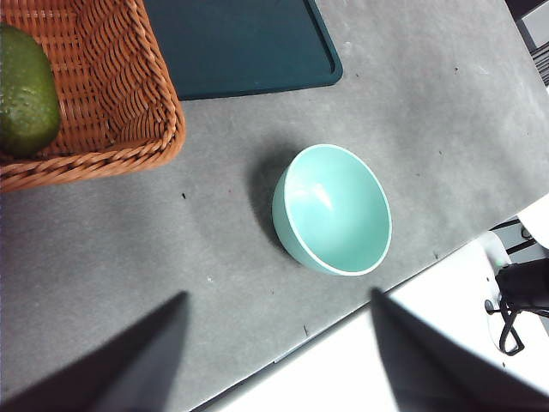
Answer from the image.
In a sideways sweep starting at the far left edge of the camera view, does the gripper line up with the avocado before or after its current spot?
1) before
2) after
1
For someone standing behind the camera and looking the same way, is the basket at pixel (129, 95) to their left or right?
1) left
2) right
1
